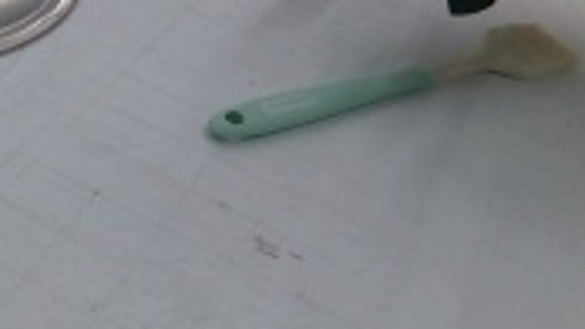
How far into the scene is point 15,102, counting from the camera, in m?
0.246
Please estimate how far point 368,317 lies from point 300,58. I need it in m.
0.130
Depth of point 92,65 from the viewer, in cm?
27.3
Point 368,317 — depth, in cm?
22.6
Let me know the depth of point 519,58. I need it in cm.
37.2
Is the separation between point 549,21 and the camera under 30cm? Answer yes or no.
No.
